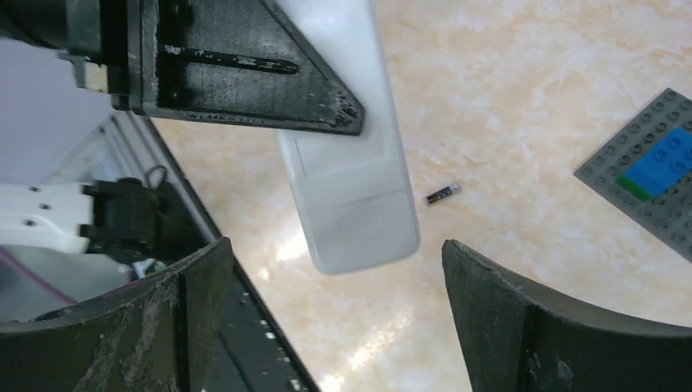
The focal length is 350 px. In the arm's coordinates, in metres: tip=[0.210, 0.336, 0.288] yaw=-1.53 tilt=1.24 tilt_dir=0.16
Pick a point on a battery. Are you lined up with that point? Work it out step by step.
Battery: pixel (448, 191)
Spot straight below the gripper: (350, 255)
Gap right in the picture ≈ 0.042 m
Gap up in the picture ≈ 0.116 m
Picture right, in the arm's axes = (cos(yaw), sin(yaw)) = (cos(-1.53), sin(-1.53)) = (0.041, -0.999)
Picture up, in the arm's axes = (-sin(yaw), cos(yaw)) = (0.999, 0.041)
Move = gap right × picture right + gap up × picture up = 0.042 × (0.041, -0.999) + 0.116 × (0.999, 0.041) = (0.118, -0.037) m
New position = tip + move = (0.210, 0.336) + (0.118, -0.037) = (0.328, 0.299) m
Length of the move = √(0.118² + (-0.037)²) = 0.124 m
Lined up (within 0.02 m)? 0.124 ≥ 0.02, so no
